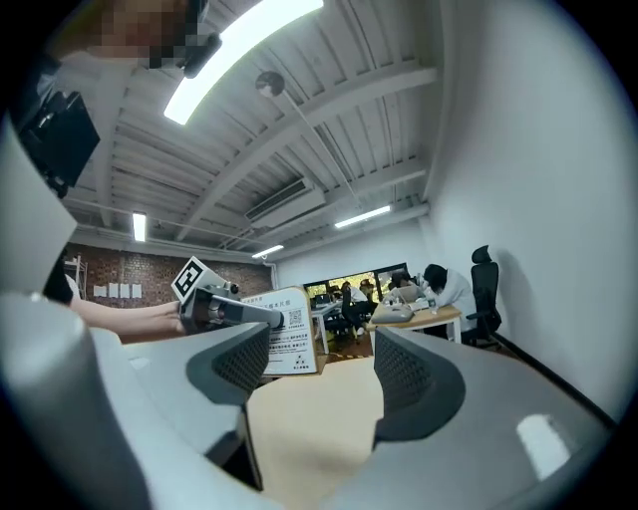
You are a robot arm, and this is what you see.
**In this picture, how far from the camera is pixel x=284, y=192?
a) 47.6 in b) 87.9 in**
b

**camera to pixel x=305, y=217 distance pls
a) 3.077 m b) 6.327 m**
a

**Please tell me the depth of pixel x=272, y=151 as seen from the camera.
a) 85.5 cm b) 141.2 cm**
b

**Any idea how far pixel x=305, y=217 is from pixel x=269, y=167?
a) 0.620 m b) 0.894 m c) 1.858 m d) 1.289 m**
d

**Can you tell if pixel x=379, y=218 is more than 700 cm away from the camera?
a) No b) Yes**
a

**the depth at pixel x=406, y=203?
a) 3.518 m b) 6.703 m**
a

